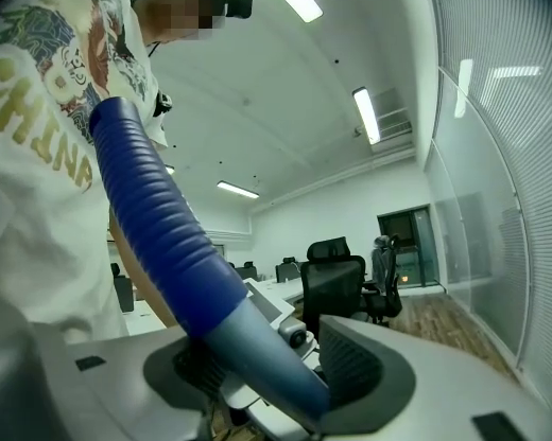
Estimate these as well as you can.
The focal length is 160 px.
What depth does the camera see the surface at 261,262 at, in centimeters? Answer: 550.2 centimeters
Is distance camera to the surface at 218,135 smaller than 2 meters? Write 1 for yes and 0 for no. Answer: 0
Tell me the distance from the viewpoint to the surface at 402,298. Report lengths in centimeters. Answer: 265.5 centimeters
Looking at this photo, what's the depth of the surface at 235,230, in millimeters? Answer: 5416 millimeters
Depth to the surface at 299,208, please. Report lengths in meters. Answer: 4.846 meters
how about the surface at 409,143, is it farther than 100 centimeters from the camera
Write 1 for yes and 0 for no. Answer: 1
